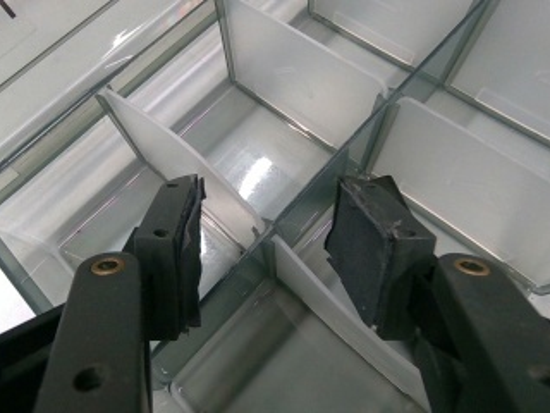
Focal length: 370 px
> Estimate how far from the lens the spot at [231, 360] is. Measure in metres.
roughly 0.111 m
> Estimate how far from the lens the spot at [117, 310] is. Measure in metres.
roughly 0.052 m
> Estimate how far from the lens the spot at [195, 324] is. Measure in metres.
roughly 0.074 m
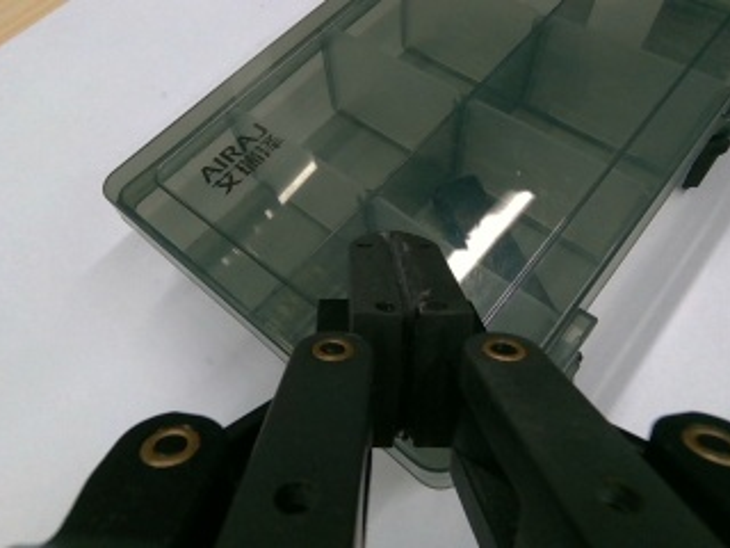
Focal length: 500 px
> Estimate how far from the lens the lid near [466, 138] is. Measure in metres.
roughly 0.173 m
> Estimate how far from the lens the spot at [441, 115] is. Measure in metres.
roughly 0.174 m
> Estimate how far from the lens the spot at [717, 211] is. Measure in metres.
roughly 0.181 m
